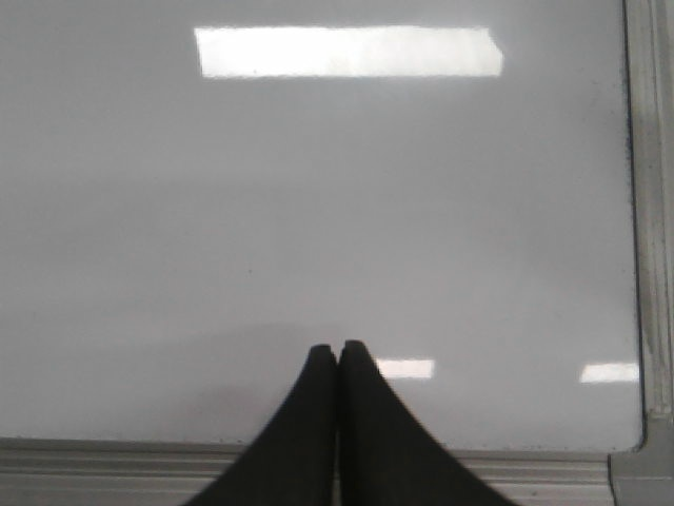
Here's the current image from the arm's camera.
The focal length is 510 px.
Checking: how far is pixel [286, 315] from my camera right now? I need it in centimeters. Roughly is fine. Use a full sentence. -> The camera sees pixel [286, 315] at a depth of 16 centimeters.
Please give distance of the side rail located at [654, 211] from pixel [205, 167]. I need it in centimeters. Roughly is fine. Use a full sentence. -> As the crow flies, the side rail located at [654, 211] to pixel [205, 167] is 14 centimeters.
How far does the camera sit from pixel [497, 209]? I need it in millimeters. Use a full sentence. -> The range from the camera to pixel [497, 209] is 162 millimeters.
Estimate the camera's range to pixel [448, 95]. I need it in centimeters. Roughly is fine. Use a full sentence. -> Looking through the camera, pixel [448, 95] is about 16 centimeters away.
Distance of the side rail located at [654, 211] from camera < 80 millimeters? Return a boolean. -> false
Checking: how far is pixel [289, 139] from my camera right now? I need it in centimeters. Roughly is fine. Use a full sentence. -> Pixel [289, 139] has a depth from the camera of 16 centimeters.
